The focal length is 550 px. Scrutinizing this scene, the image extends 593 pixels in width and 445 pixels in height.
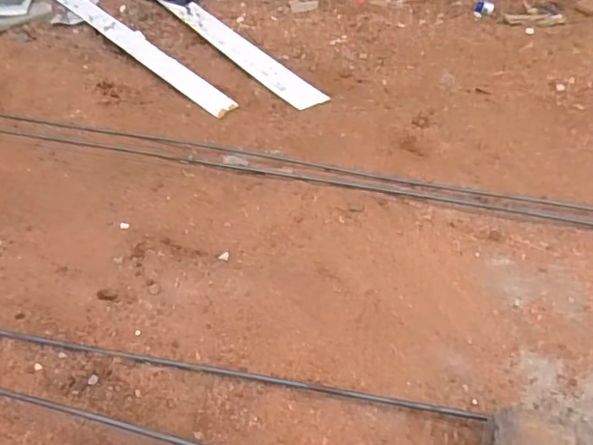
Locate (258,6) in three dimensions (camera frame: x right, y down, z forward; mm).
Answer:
(-107, -605, 1533)

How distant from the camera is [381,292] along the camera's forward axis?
0.812 metres

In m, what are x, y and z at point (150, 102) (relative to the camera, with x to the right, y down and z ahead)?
(-0.329, -0.270, 1.209)

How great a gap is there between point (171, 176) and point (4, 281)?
13.72 inches

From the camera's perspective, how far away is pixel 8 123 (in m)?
1.148

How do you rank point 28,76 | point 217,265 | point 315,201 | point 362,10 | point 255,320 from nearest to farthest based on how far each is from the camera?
point 255,320, point 217,265, point 315,201, point 28,76, point 362,10

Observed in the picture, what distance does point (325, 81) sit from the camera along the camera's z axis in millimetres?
1304

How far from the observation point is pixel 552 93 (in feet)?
3.989

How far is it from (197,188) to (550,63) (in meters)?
0.856

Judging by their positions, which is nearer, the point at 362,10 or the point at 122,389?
the point at 122,389

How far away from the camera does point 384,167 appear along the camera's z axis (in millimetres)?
1028

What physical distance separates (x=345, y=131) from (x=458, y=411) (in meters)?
0.609

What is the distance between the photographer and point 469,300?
81.6cm

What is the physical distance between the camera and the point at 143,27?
1.487 meters

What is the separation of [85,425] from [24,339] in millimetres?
174

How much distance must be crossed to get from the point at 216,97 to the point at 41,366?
71.6cm

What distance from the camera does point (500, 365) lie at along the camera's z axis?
74.5 cm

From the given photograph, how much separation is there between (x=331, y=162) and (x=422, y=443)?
543mm

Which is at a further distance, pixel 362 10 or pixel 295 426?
pixel 362 10

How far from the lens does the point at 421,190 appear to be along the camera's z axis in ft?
3.209

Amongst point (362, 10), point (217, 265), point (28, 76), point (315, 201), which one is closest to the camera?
point (217, 265)

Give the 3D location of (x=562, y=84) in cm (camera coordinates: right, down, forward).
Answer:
(56.2, -29.4, 123.7)
